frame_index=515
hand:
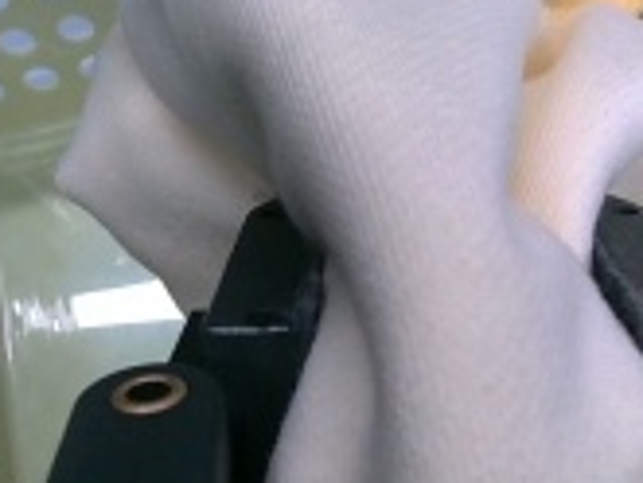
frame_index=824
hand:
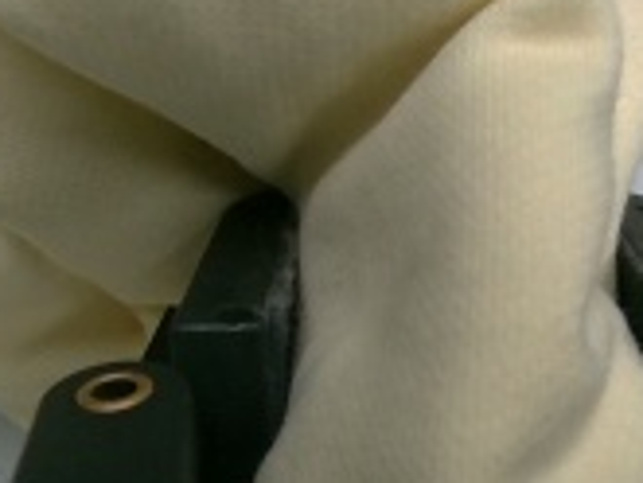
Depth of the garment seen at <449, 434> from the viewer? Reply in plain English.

Along the camera's viewing axis, the garment seen at <449, 434> is 6 cm out.

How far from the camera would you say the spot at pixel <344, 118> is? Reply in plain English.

In this image, the depth of the spot at pixel <344, 118> is roughly 8 cm.

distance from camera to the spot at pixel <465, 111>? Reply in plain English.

Measured from the camera, the spot at pixel <465, 111> is 7 cm away.

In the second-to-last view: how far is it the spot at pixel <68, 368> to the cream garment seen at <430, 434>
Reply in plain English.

A string stretched from the spot at pixel <68, 368> to the cream garment seen at <430, 434> would measure 20 cm.

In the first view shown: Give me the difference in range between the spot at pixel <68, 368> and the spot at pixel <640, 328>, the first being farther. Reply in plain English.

Compared with the spot at pixel <640, 328>, the spot at pixel <68, 368> is farther from the lens by 17 cm.

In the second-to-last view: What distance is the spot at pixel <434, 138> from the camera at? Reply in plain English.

The estimated depth of the spot at pixel <434, 138> from the camera is 8 cm.

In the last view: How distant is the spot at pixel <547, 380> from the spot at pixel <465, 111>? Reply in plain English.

The segment joining the spot at pixel <465, 111> and the spot at pixel <547, 380> has a length of 2 cm.

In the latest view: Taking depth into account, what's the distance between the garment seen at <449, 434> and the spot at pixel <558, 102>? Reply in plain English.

distance from the garment seen at <449, 434> to the spot at pixel <558, 102> is roughly 3 cm

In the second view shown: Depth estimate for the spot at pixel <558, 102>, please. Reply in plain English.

Measured from the camera, the spot at pixel <558, 102> is 7 cm away.

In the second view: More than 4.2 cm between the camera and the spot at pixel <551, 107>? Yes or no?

yes

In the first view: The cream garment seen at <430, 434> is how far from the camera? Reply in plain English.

The depth of the cream garment seen at <430, 434> is 7 cm.

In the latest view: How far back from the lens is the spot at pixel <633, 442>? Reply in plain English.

The range from the camera to the spot at pixel <633, 442> is 7 cm.

